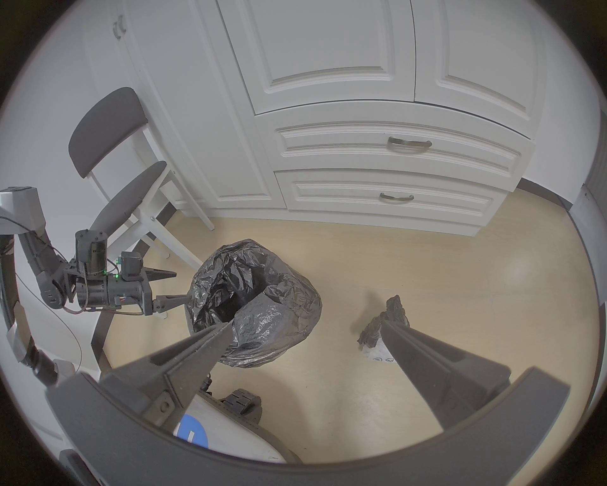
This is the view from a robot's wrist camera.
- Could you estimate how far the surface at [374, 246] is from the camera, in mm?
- 573 mm
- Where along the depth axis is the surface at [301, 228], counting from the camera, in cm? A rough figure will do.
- 69 cm
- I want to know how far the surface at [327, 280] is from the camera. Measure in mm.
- 533 mm
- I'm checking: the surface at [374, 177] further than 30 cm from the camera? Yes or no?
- yes
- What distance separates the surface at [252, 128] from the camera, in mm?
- 402 mm
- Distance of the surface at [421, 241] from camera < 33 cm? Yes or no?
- no
